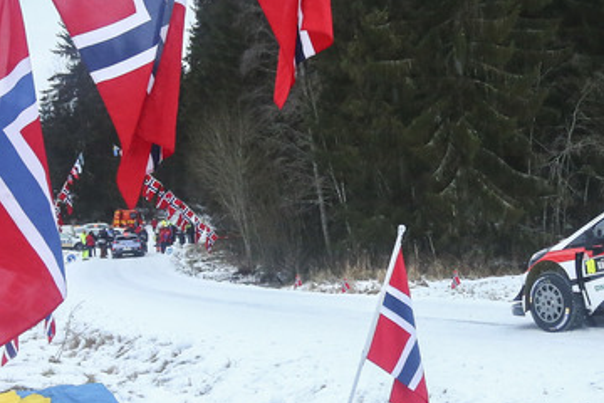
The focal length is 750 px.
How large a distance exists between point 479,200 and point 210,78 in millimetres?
21116

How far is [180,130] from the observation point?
4923cm

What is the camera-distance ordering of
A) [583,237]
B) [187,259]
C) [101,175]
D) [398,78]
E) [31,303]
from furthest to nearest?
[101,175], [187,259], [398,78], [583,237], [31,303]

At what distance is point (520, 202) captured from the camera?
23.8m

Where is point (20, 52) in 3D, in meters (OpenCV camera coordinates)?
(-1.35, -0.71, 3.62)

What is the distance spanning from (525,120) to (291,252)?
1018 centimetres

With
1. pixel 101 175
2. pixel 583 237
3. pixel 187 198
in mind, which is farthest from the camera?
pixel 101 175

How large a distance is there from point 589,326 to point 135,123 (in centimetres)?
767

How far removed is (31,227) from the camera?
3579 millimetres

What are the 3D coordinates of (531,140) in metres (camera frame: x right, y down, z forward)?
(7.54, -2.02, 24.60)

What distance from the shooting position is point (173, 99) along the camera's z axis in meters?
4.33

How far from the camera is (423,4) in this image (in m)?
25.0

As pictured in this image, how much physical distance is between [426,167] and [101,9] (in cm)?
2115

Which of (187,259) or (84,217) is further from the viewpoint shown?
(84,217)

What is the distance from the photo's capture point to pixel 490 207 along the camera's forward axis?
23.0 metres

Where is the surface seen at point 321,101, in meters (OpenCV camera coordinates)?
(0.70, -3.57, 26.77)

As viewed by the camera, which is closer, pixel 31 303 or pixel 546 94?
pixel 31 303

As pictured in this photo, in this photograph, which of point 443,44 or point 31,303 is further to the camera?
point 443,44

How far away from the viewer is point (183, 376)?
10.4 meters

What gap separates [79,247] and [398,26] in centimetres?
3335

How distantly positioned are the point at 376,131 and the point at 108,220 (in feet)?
173

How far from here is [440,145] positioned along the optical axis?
77.0 ft

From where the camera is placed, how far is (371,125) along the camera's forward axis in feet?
80.7
